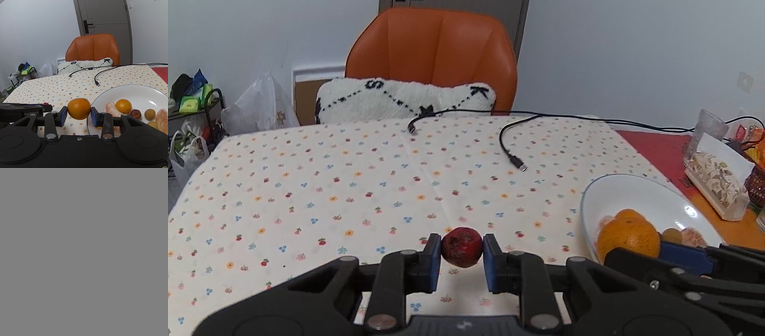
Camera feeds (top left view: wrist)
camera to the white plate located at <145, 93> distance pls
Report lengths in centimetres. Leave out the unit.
21.6

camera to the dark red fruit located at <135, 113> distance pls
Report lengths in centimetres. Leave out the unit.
17.2

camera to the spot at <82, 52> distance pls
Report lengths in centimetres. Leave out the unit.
82.8

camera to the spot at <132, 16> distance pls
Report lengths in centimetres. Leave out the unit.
111.5

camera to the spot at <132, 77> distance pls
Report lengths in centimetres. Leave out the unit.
34.7

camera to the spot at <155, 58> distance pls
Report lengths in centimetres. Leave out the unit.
89.1

